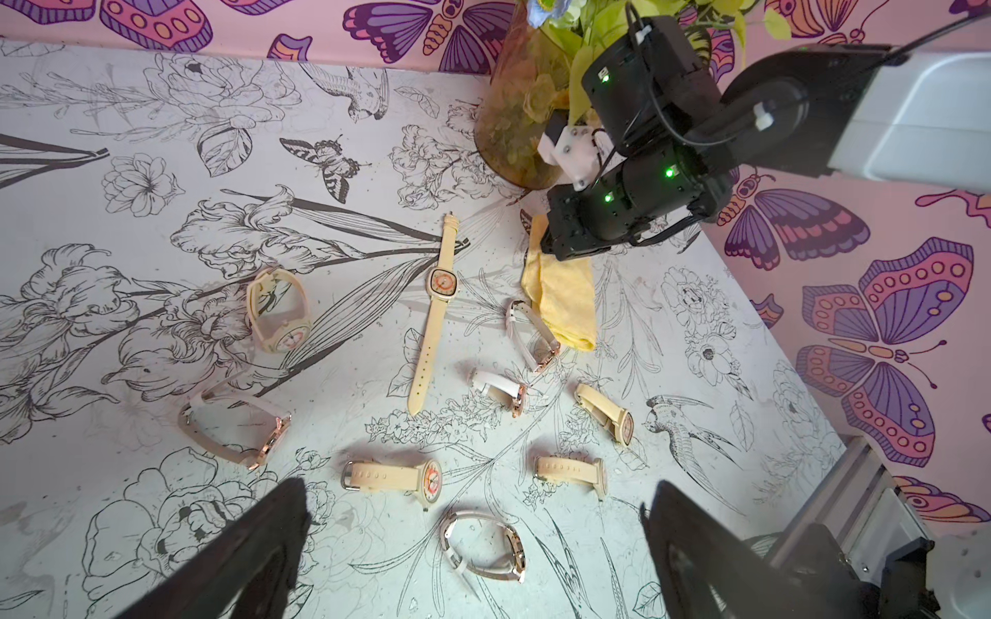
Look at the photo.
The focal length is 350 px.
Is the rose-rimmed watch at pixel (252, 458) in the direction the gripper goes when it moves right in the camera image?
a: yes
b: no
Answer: b
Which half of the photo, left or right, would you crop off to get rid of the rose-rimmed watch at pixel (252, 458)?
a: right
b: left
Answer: b
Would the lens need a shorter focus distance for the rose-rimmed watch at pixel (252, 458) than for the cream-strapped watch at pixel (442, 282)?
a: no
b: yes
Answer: b
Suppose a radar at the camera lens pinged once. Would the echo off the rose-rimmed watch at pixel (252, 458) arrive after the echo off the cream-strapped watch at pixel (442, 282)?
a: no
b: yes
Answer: a
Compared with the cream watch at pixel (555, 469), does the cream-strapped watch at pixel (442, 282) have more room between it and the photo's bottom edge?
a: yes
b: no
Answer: a
